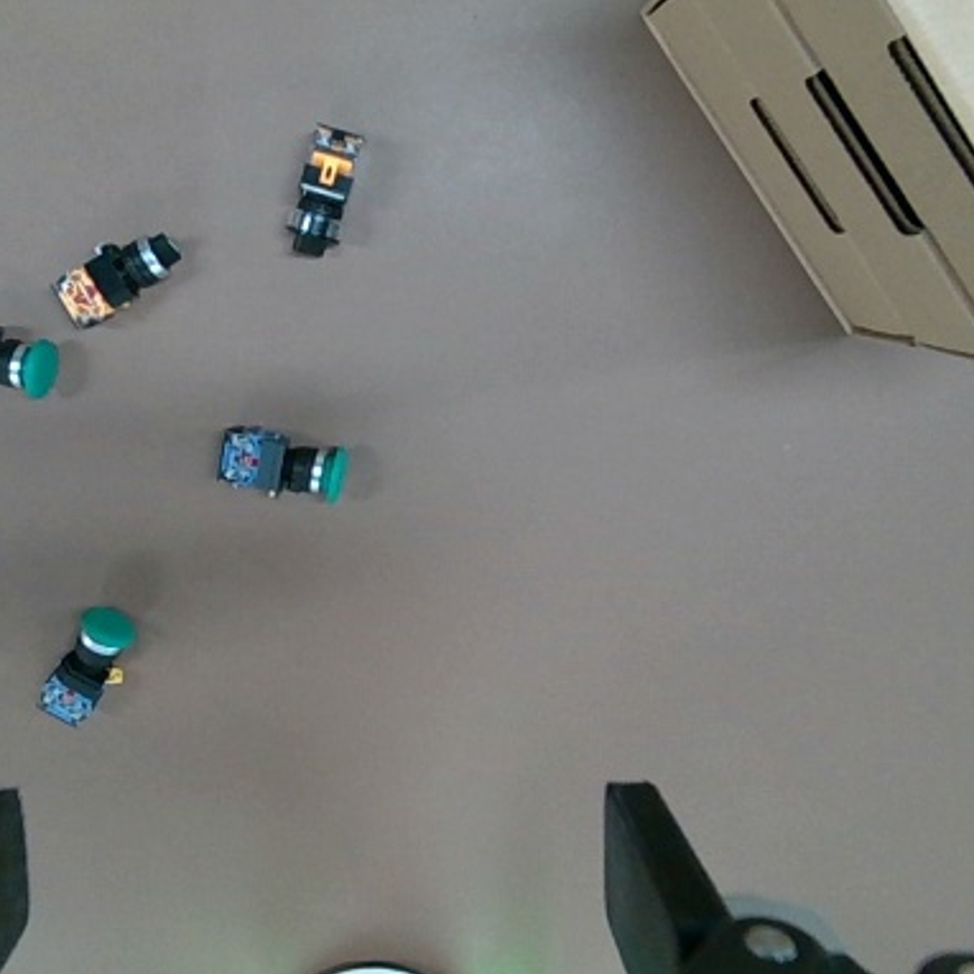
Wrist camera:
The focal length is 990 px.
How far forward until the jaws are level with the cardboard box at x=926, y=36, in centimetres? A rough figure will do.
The cardboard box at x=926, y=36: 22 cm.
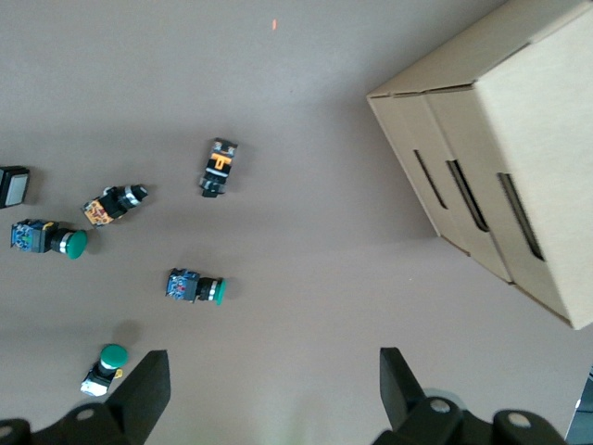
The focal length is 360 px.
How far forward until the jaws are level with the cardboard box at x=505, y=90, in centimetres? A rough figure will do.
The cardboard box at x=505, y=90: 9 cm.
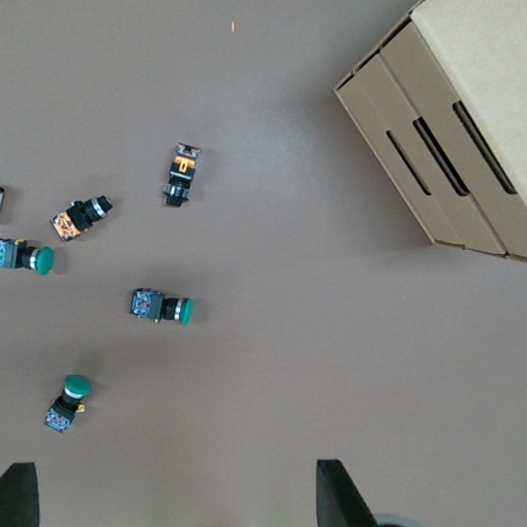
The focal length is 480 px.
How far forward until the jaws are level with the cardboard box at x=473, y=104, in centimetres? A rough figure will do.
The cardboard box at x=473, y=104: 22 cm.
